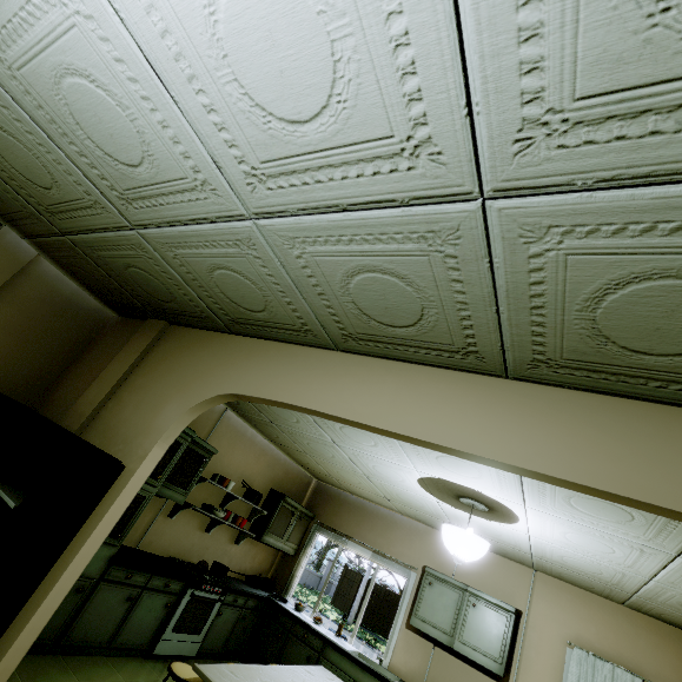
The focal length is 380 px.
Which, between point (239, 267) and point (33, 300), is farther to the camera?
point (33, 300)

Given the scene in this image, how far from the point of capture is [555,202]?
40.9 inches

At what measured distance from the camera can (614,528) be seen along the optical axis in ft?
8.98

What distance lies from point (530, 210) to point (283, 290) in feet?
4.28

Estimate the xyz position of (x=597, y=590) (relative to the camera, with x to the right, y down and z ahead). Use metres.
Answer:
(3.16, 3.07, 4.56)

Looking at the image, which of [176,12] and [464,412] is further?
[464,412]

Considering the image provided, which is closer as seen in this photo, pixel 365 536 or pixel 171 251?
pixel 171 251

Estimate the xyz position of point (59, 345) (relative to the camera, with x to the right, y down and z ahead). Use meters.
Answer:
(-2.69, 0.05, 3.63)

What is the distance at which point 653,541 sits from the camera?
262 cm

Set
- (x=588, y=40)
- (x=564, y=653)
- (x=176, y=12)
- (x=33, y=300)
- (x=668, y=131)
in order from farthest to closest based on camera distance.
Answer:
1. (x=564, y=653)
2. (x=33, y=300)
3. (x=176, y=12)
4. (x=668, y=131)
5. (x=588, y=40)

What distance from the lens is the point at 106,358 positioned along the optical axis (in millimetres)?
3488

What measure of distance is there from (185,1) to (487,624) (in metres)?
6.33

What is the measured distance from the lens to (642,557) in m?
2.97

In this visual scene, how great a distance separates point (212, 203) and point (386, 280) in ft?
2.84

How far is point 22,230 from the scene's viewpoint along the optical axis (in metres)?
3.10

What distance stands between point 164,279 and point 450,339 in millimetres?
2010

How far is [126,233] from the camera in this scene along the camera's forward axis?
234 centimetres

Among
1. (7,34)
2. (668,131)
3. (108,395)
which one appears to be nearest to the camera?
(668,131)

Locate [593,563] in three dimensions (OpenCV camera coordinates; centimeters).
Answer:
(252, 222, 371)

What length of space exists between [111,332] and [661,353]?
4.21 metres

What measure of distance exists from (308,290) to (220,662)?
228 inches

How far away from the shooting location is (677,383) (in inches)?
53.8

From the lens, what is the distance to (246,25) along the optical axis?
103 cm
